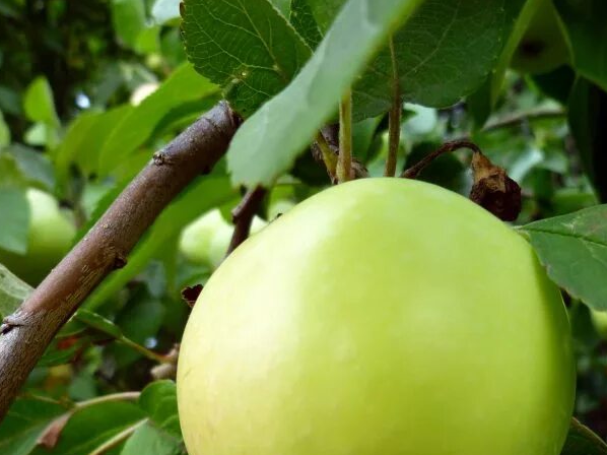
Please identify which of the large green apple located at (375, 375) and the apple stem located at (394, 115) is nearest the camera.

The large green apple

